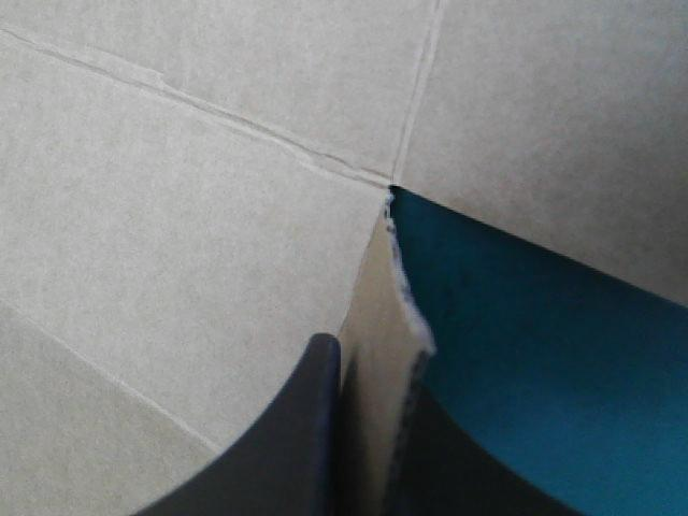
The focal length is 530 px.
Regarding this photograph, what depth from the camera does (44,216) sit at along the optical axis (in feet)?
0.672

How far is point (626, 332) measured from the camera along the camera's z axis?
0.396 ft

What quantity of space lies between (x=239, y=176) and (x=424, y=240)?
62mm

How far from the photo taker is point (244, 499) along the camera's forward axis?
62 mm

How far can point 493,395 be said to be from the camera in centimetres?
13.8

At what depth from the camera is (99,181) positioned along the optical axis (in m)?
0.191

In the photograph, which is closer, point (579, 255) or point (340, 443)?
point (340, 443)

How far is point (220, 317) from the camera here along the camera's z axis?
0.170 m

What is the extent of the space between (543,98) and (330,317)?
8.0 cm

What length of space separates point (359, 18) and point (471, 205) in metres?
0.057

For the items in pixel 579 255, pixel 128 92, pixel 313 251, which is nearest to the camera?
pixel 579 255

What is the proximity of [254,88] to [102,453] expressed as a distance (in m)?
0.153

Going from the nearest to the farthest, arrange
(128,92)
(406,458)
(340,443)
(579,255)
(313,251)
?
(406,458)
(340,443)
(579,255)
(313,251)
(128,92)

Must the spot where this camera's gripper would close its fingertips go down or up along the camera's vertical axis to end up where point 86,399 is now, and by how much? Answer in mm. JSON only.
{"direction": "down", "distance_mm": 32}

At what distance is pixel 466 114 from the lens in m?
0.129

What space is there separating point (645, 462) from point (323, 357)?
81 millimetres

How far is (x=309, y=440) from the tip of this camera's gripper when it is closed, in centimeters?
4.6

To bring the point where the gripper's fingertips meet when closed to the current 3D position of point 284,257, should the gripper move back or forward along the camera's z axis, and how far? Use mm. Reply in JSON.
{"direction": "forward", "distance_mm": 36}

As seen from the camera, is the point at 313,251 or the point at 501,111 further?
the point at 313,251

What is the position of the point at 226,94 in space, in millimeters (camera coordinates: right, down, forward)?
(-36, -43, 164)

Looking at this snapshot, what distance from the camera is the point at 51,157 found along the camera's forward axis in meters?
0.202

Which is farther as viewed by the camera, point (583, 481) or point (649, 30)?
point (583, 481)

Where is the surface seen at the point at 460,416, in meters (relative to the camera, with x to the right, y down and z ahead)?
(0.031, 0.049, 0.143)

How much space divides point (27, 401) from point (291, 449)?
0.676 feet

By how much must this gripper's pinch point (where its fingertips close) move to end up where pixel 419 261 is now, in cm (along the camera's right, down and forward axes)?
(1.9, -2.4, 1.9)

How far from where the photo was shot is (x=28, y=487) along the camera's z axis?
251mm

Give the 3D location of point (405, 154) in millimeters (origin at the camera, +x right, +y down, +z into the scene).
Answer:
(16, -21, 139)
